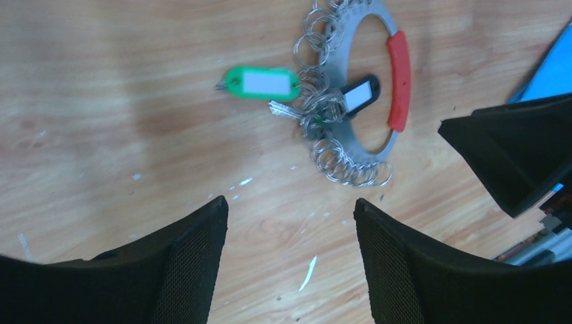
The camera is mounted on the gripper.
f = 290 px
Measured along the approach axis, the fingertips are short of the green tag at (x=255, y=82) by 0.08 m.
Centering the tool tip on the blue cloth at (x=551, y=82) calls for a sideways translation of 0.28 m right.
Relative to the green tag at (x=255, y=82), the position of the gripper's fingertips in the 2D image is lower.
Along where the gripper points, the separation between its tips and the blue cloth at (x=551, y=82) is 0.19 m.
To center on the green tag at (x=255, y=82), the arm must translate left.
